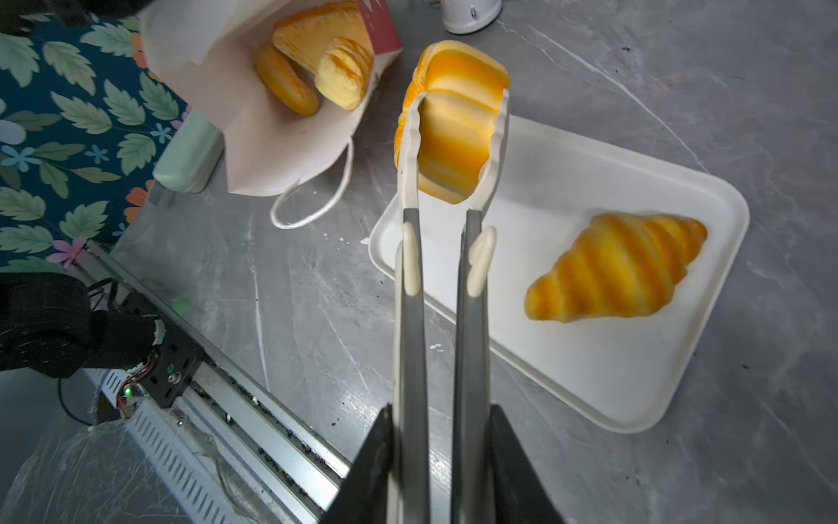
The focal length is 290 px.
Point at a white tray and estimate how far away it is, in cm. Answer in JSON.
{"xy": [612, 364], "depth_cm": 24.0}
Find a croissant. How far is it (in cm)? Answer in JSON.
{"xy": [618, 274], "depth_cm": 22.1}
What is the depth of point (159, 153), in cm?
60.2
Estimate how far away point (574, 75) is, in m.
0.35
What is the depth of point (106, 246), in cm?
54.9
